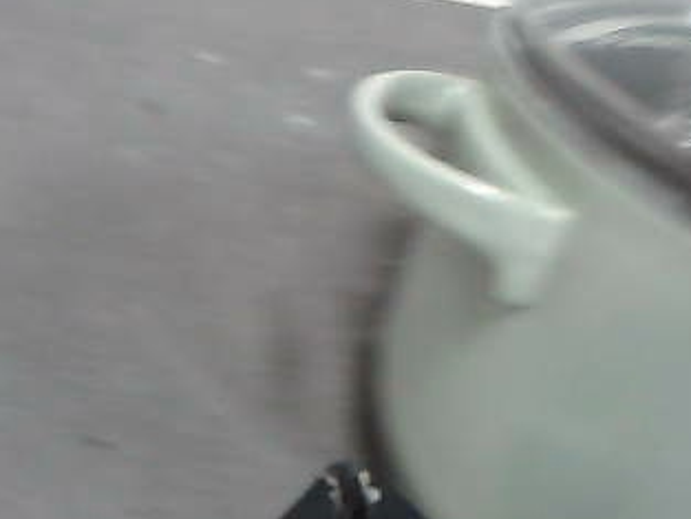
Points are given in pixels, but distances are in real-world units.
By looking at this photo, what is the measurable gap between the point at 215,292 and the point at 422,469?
138mm

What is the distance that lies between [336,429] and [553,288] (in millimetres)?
127

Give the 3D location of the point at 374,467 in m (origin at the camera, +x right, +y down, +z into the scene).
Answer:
(0.009, 0.065, 0.313)

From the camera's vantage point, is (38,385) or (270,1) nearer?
(38,385)

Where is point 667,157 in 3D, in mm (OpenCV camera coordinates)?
(63, -20, 197)

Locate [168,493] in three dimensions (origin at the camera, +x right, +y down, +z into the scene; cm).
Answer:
(-5.0, 6.7, 28.5)

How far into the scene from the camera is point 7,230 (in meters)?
0.38

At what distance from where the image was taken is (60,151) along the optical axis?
1.456 ft

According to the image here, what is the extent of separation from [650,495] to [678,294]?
0.148 ft

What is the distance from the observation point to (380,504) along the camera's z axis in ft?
0.38

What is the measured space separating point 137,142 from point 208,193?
5.2cm

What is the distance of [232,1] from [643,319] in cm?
51.9

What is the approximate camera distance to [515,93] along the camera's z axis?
23.8 centimetres

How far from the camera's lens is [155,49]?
0.57 m

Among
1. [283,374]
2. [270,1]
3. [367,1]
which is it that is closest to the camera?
[283,374]

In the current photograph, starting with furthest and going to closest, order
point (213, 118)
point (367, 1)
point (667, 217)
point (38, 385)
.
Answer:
point (367, 1)
point (213, 118)
point (38, 385)
point (667, 217)

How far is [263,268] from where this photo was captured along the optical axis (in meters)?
0.40

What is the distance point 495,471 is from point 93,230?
214mm

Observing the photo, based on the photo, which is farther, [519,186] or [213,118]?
[213,118]

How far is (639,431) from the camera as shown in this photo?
0.680 feet

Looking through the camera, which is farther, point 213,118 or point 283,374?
point 213,118

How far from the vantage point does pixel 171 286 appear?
37.3 centimetres

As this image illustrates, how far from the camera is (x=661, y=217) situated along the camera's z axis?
0.20m
